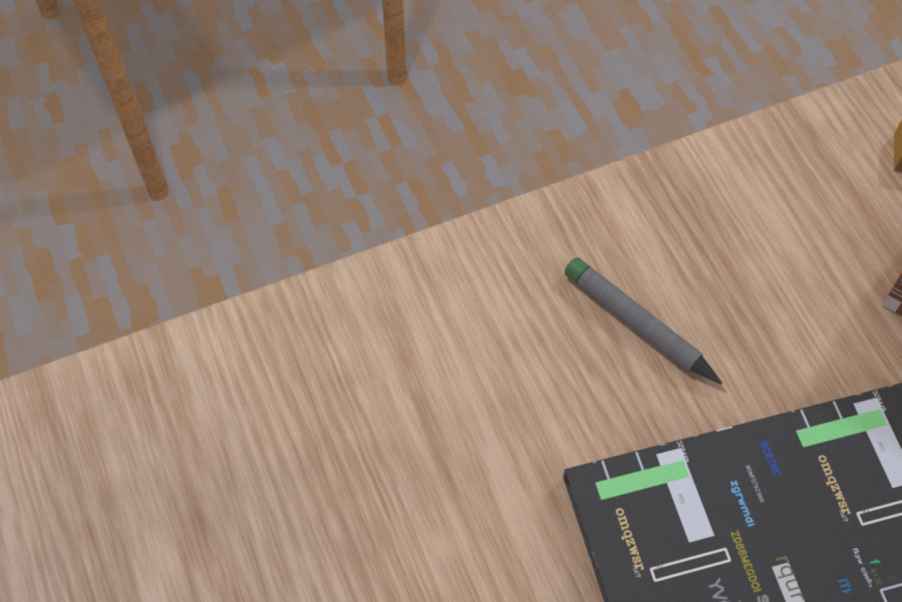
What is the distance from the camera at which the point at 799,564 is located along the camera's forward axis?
0.486 m

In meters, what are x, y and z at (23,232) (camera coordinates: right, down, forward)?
(-0.577, -0.093, 1.654)

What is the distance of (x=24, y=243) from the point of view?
1.646 meters

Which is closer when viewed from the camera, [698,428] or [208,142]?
[698,428]

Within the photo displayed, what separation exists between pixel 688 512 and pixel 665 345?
0.253 ft

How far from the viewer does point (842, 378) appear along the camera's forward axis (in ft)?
1.764

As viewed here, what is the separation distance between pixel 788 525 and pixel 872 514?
0.114 ft

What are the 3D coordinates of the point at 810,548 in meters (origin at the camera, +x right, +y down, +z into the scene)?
(0.143, 0.099, 0.489)

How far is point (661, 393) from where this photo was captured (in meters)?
0.534

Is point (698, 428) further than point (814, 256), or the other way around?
point (814, 256)

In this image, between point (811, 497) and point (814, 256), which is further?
point (814, 256)

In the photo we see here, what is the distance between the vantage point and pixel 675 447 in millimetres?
510

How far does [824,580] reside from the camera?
1.584ft

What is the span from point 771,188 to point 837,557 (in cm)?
18.4

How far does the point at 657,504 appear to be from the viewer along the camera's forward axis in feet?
1.634

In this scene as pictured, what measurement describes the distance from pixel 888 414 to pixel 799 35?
4.644 feet

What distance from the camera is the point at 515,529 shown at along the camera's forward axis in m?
0.504
